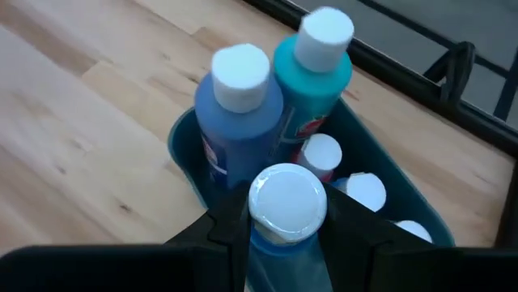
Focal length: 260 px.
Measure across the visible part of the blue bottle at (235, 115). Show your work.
Real size: about 4.6 cm
Edge pixels: (200, 124), (282, 104)
Size in pixels = sqrt((282 - 200)^2 + (124 - 104)^2) = 84 px
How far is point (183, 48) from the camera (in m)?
0.33
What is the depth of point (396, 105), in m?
0.33
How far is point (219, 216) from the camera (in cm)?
7.3
